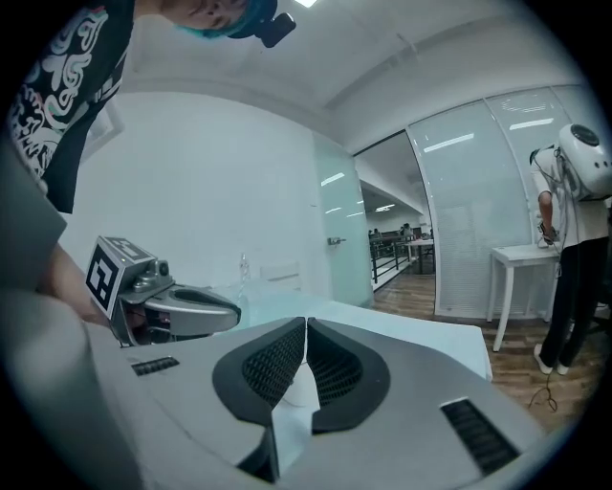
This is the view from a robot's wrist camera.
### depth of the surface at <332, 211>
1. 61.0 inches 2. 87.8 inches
1

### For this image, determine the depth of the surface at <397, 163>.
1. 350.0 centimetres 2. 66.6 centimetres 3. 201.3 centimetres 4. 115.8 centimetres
3

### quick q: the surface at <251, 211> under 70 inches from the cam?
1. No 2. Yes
2

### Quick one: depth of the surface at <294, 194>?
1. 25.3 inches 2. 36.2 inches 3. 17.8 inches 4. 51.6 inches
4

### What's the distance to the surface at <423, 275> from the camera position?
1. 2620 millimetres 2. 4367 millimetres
1

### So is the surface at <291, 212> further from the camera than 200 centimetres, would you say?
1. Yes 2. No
2

